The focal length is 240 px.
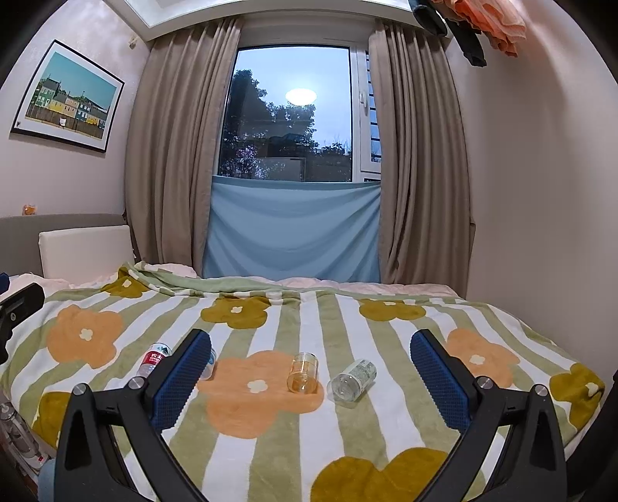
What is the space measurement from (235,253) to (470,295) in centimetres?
142.0

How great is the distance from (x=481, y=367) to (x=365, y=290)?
0.675 metres

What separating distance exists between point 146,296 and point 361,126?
1.474 m

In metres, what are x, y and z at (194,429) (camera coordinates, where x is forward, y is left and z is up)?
(0.290, 0.194, -0.280)

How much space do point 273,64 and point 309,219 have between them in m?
1.152

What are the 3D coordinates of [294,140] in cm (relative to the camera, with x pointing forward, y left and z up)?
(132.0, 9.3, 75.1)

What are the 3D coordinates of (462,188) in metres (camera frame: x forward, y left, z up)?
(1.152, -0.907, 0.443)

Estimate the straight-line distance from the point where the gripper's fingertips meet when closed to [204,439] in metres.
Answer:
0.334

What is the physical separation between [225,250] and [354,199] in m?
0.822

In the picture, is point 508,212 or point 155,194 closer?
point 508,212

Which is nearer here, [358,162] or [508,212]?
[508,212]

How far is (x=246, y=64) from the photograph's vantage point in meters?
1.170

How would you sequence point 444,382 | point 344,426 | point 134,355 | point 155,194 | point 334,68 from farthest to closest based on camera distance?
point 334,68, point 155,194, point 134,355, point 344,426, point 444,382

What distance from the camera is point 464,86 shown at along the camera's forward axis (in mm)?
938

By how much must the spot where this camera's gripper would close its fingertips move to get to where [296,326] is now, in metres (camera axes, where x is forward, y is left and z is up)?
(0.591, 0.045, -0.161)

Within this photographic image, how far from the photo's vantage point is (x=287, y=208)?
134.3cm

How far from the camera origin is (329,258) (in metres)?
1.405

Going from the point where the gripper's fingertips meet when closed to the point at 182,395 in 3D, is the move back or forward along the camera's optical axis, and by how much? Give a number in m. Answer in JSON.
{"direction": "back", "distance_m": 0.056}

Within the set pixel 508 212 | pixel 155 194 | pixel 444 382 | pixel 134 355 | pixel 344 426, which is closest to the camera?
pixel 444 382

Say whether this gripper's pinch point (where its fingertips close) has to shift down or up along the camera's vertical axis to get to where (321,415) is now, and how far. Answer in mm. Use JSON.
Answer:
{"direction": "down", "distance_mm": 236}

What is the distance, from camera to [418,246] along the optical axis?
49.12 inches

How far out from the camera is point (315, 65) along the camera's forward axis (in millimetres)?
1217

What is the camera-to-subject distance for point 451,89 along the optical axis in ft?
3.365

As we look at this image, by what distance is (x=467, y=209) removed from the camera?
3.759 ft

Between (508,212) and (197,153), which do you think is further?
(197,153)

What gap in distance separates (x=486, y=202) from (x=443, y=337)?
889 millimetres

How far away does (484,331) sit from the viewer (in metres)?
0.563
